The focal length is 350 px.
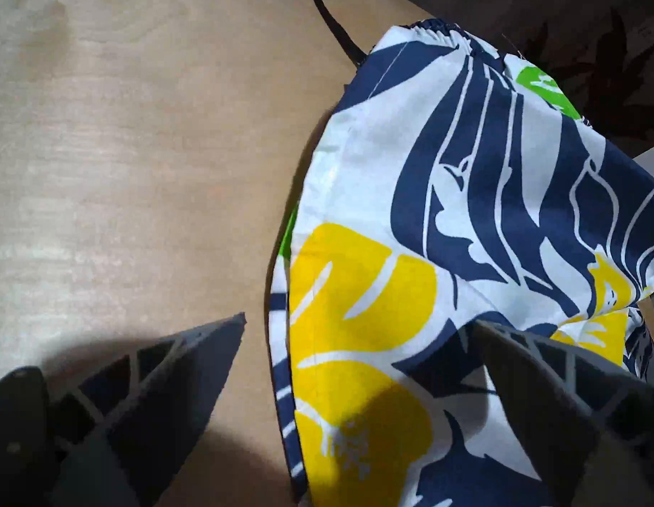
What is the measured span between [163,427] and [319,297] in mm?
65

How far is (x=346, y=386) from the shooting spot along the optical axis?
0.405 feet

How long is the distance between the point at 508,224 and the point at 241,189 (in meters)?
0.130

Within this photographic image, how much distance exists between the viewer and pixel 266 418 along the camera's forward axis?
0.119 meters

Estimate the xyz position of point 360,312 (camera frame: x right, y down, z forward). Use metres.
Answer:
(0.012, 0.022, 0.126)

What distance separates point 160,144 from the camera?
0.135 metres

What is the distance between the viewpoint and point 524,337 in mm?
90

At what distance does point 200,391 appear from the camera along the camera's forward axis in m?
0.094

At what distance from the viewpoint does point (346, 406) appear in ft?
0.403

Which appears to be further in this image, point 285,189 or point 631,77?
point 631,77

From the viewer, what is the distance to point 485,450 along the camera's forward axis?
12.0 centimetres

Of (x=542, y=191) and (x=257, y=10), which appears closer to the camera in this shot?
(x=542, y=191)

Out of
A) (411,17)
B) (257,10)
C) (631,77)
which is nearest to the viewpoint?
(257,10)

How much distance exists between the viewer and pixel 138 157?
12.8 centimetres

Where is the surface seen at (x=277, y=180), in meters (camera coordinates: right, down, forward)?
(-0.023, -0.033, 0.159)

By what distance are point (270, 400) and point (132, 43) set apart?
0.161 meters

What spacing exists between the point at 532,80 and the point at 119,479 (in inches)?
10.73

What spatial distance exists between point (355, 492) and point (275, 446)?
0.108 ft

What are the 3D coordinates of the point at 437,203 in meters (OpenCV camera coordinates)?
(0.050, -0.022, 0.155)

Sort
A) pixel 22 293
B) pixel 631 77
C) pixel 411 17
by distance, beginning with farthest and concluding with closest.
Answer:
pixel 631 77, pixel 411 17, pixel 22 293

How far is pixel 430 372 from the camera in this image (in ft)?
0.398

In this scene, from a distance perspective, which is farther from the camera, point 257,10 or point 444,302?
point 257,10

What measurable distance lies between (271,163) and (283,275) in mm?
58
